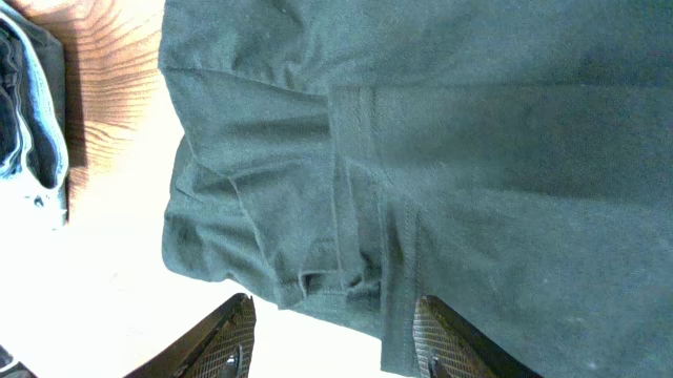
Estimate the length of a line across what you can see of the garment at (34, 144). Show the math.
Real span ≈ 23.0 cm
Opposite edges: (34, 24), (34, 227)
Span in the image = 227 - 24 = 203 px
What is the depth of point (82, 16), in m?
0.33
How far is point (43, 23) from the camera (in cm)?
36.2
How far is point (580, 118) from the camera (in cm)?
14.7
